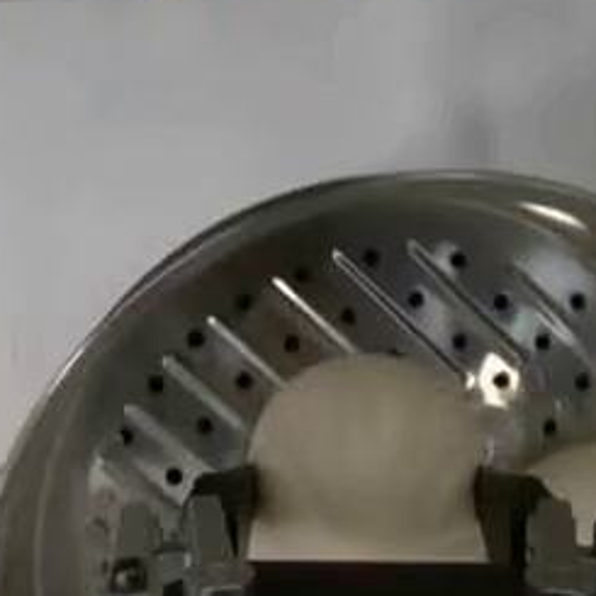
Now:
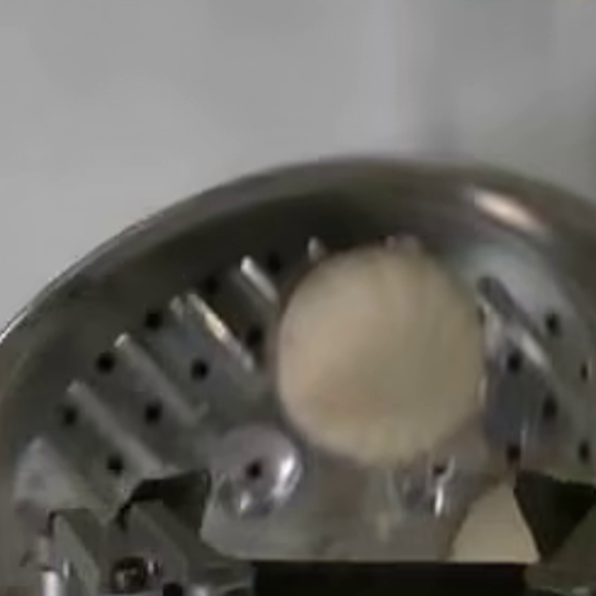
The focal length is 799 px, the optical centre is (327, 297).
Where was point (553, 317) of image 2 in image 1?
[578, 294]
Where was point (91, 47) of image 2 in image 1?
[115, 73]
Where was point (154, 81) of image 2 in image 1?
[178, 98]
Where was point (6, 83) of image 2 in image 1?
[40, 119]
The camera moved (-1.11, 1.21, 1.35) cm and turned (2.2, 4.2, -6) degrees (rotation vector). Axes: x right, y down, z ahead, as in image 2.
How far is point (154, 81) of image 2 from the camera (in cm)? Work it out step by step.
In image 1: (178, 98)
Lens distortion: small
Corrected for the turn = (178, 98) rotated by (-2.2, -4.2, 6) degrees = (139, 110)
Parallax in y = 110 - 81 = 29 px
Pixels from centre = 110 - 297 = -187 px
Depth = (focal length · move down - pixels from centre · move ahead) / parallax = (799 · 1.21 - (-187) · 1.35) / 29 = (966.79 - (-252.45)) / 29 = 1219.24 / 29 = 42.0 cm
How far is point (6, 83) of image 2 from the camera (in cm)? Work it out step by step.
In image 1: (40, 119)
Lens distortion: small
Corrected for the turn = (40, 119) rotated by (-2.2, -4.2, 6) degrees = (-6, 114)
Parallax in y = 114 - 83 = 31 px
Pixels from centre = 114 - 297 = -183 px
Depth = (focal length · move down - pixels from centre · move ahead) / parallax = (799 · 1.21 - (-183) · 1.35) / 31 = (966.79 - (-247.05)) / 31 = 1213.84 / 31 = 39.2 cm
